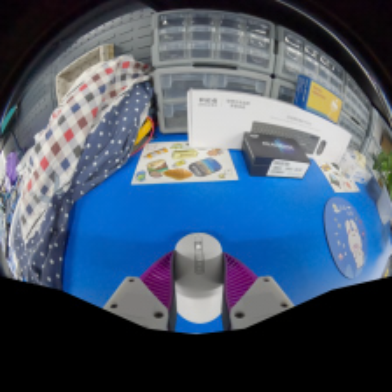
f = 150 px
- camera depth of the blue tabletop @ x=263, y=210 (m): 0.243
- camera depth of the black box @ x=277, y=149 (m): 0.274
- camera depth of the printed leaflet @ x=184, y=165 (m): 0.313
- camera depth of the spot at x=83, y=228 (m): 0.216
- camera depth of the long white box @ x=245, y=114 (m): 0.280
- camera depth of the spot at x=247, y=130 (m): 0.308
